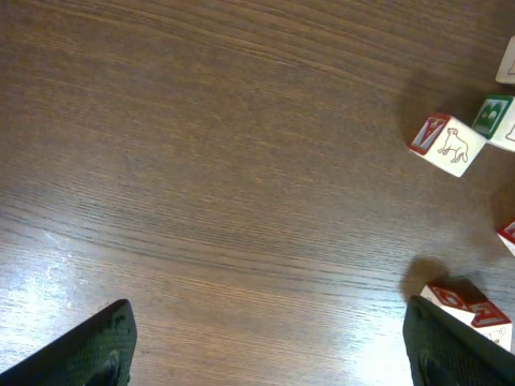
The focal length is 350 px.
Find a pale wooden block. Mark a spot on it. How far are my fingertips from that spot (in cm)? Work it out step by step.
Where the fingertips would meet: pixel (269, 316), depth ≈ 9.5 cm
Pale wooden block: pixel (446, 144), depth ≈ 22.2 cm
Ahead = object depth - fingertip depth = 22.2 - 9.5 = 12.7 cm
Right of the fingertips ≈ 11.2 cm
Down from the fingertips ≈ -6.5 cm
Distance = √(ahead² + right² + down²) = √(12.7² + 11.2² + (-6.5)²) = 18.1 cm
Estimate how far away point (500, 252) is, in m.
0.283
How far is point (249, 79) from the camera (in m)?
0.235
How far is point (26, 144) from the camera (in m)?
0.244
